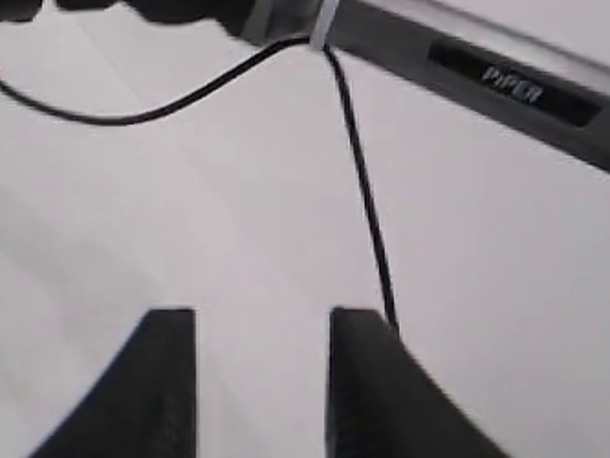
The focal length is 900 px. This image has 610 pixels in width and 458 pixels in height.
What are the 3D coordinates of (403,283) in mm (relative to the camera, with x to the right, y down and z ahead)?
(85, 46, 795)

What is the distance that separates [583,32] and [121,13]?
1.344 ft

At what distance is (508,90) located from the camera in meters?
0.349

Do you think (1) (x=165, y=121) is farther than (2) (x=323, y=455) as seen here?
Yes

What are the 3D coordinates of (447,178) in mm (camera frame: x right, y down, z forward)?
(119, -43, 766)

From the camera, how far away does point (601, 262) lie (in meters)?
0.743

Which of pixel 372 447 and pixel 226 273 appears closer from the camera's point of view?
pixel 372 447

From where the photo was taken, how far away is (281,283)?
0.825m

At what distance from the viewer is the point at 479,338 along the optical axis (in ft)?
2.577

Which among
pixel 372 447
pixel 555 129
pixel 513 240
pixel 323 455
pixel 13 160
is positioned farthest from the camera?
pixel 513 240

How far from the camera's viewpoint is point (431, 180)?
77.0 centimetres

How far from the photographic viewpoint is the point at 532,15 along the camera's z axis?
0.724 metres

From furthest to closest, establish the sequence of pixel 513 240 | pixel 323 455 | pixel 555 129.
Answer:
pixel 513 240
pixel 323 455
pixel 555 129

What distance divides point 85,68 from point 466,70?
532 mm

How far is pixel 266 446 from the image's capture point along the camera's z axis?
0.617 m

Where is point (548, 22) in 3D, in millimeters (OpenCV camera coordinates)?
(194, -165, 721)

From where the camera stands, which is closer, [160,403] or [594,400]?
[160,403]

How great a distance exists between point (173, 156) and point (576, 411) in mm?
404

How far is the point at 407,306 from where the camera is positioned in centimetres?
79.9

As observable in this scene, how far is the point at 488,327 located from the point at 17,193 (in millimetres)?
408

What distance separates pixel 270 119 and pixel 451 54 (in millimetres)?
470

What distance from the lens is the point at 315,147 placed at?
79.6 centimetres

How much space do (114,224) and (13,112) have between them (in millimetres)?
111
